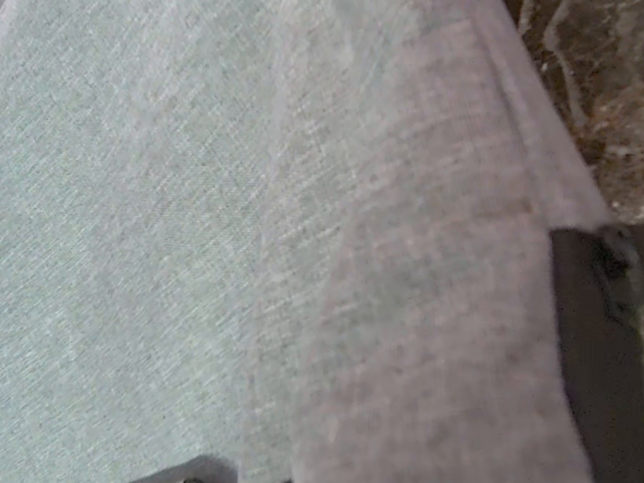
The estimated distance from the surface at x=44, y=278 to the surface at x=561, y=27 is 21.8 centimetres.
The range from the camera to the surface at x=69, y=405 is 21.3 centimetres.
Looking at the surface at x=27, y=352 and the surface at x=561, y=27, what sits nearer the lens is the surface at x=561, y=27.
